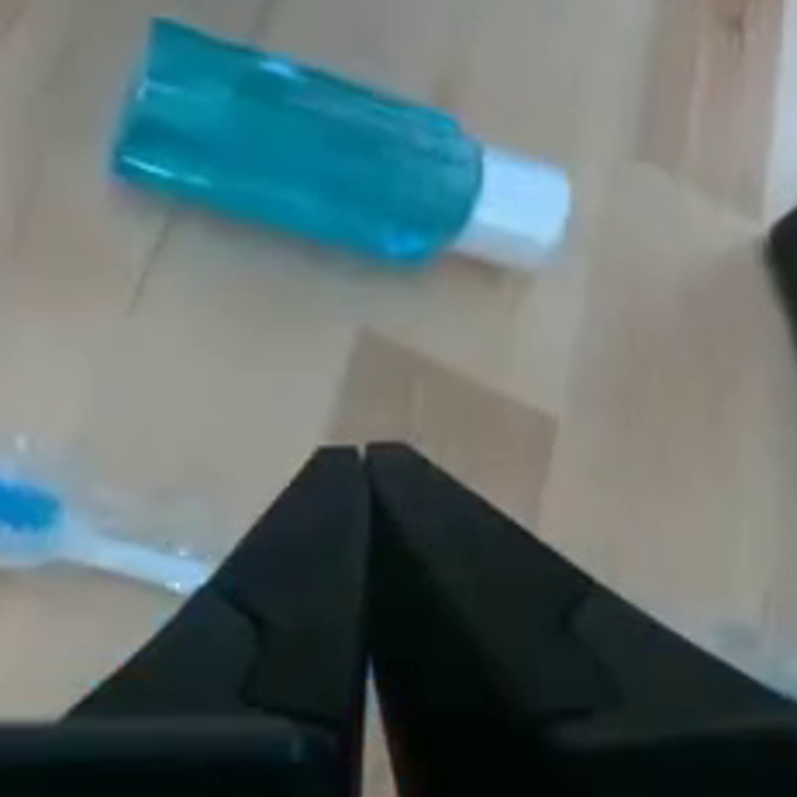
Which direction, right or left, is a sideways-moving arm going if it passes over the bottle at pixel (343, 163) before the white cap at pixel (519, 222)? right
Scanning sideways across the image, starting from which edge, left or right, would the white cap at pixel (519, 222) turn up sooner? right
